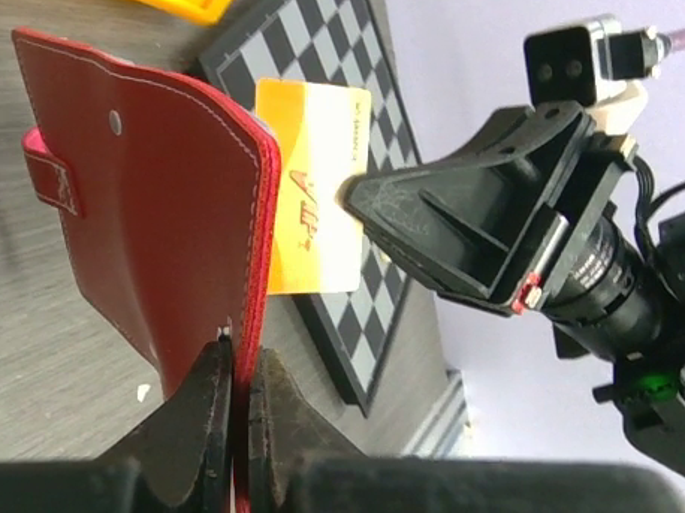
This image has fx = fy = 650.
**Question:** Does the hand's line of travel pass the red cover at pixel 153,157 at a distance of 0.6 inches or less?
[A] No
[B] Yes
**Answer:** [A]

